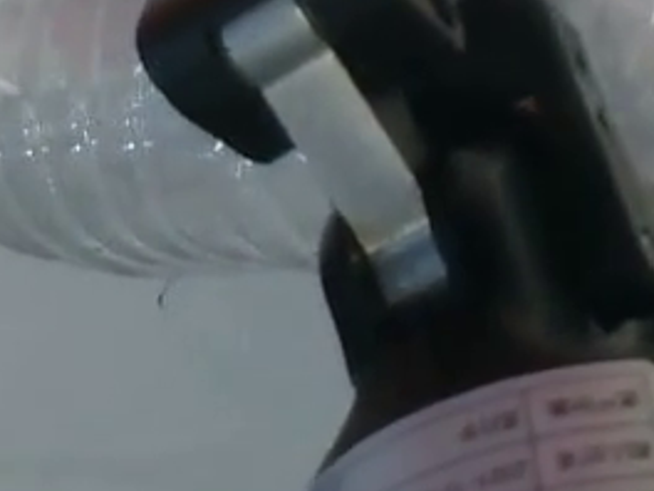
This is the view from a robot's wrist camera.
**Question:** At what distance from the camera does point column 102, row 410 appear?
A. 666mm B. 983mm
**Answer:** A. 666mm

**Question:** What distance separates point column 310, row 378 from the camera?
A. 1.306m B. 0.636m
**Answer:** B. 0.636m

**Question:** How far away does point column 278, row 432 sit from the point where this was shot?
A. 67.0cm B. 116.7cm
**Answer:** A. 67.0cm

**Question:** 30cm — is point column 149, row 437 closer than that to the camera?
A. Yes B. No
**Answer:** B. No

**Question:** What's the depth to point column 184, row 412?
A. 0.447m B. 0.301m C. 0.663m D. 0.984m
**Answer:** C. 0.663m

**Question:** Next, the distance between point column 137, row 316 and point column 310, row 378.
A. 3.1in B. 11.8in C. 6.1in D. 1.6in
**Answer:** A. 3.1in

